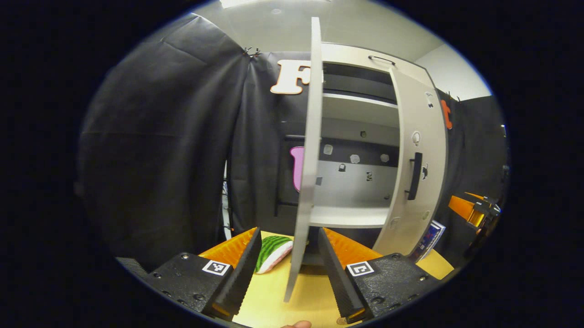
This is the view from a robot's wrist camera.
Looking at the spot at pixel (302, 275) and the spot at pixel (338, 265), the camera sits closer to the spot at pixel (338, 265).
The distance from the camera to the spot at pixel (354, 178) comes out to 65.0cm.
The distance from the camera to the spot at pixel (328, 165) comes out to 67.5cm.
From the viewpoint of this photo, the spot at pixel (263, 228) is 86.6cm away.
